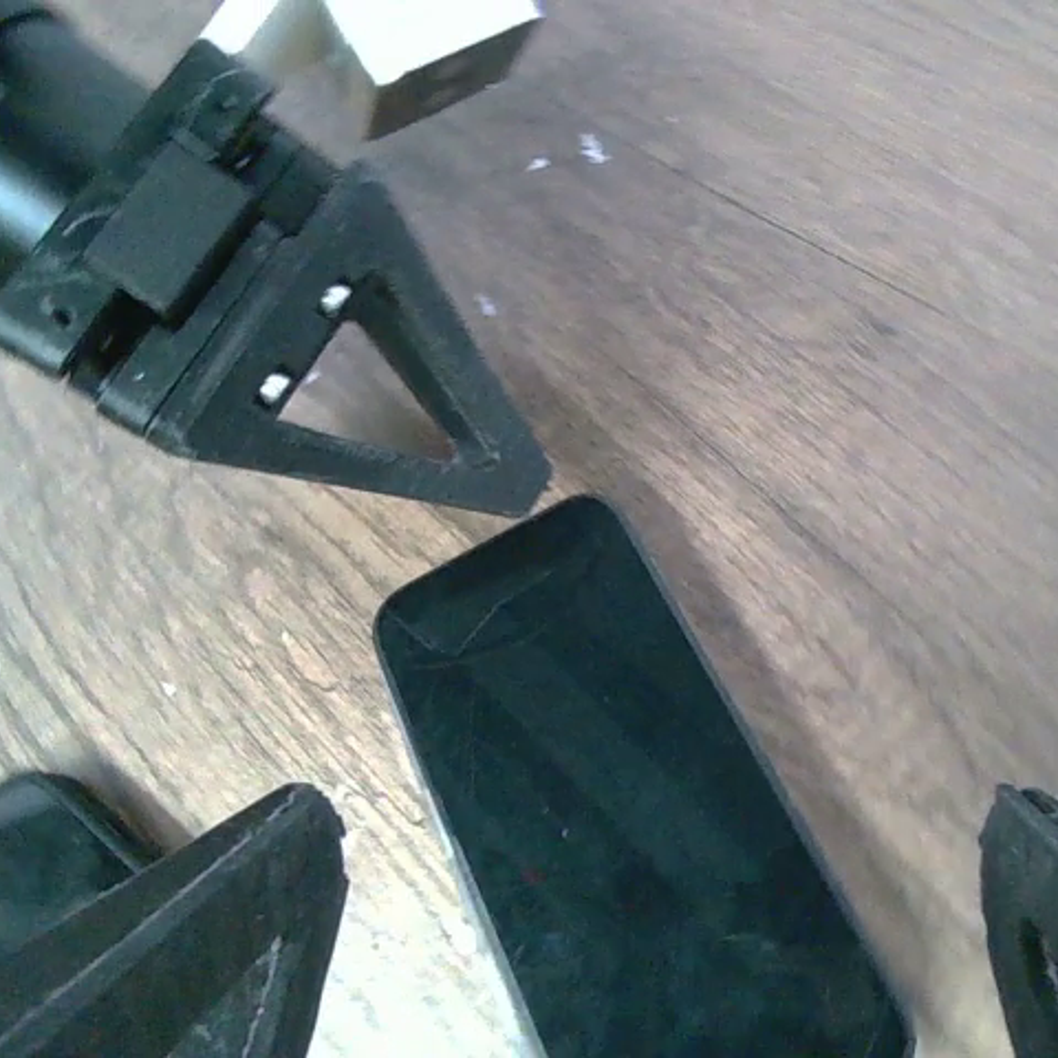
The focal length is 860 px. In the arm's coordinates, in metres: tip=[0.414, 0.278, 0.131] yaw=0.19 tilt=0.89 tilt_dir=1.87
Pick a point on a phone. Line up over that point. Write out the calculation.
Phone: at (611, 818)
Going straight down, the gripper lands at: (724, 887)
Error right in the picture ≈ -0.025 m
Error up in the picture ≈ 0.014 m
Picture right, in the arm's axes = (cos(yaw), sin(yaw)) = (cos(0.19), sin(0.19)) = (0.982, 0.189)
Picture up, in the arm's axes = (-sin(yaw), cos(yaw)) = (-0.189, 0.982)
Move = error right · picture right + error up · picture up = -0.025 · (0.982, 0.189) + 0.014 · (-0.189, 0.982) = (-0.027, 0.009) m
Goal = tip + move = (0.414, 0.278) + (-0.027, 0.009) = (0.387, 0.287) m
Distance to move = √((-0.027)² + 0.009²) = 0.028 m
Lined up before the move (within 0.02 m)? 0.028 ≥ 0.02, so no
